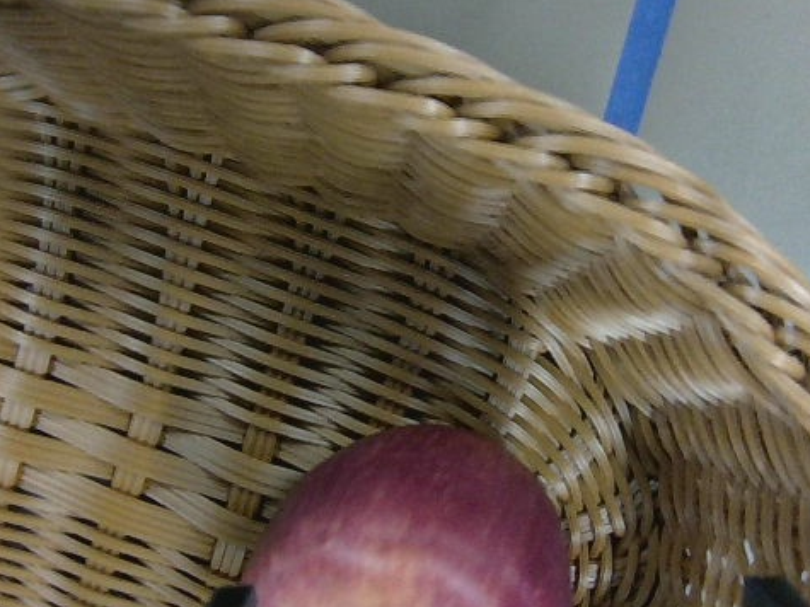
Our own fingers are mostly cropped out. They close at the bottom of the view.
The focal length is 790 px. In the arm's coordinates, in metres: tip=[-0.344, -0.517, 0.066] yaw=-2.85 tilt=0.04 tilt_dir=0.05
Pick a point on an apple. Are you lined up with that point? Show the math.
Apple: pixel (408, 573)
Going straight down, the gripper lands at: (494, 586)
Offset right in the picture ≈ -0.018 m
Offset up in the picture ≈ 0.004 m
Picture right, in the arm's axes = (cos(yaw), sin(yaw)) = (cos(-2.85), sin(-2.85)) = (-0.958, -0.287)
Picture up, in the arm's axes = (-sin(yaw), cos(yaw)) = (0.287, -0.958)
Move = offset right × picture right + offset up × picture up = -0.018 × (-0.958, -0.287) + 0.004 × (0.287, -0.958) = (0.018, 0.001) m
Goal = tip + move = (-0.344, -0.517) + (0.018, 0.001) = (-0.326, -0.516) m
Length of the move = √(0.018² + 0.001²) = 0.018 m
Lined up (within 0.02 m)? 0.018 < 0.02, so yes
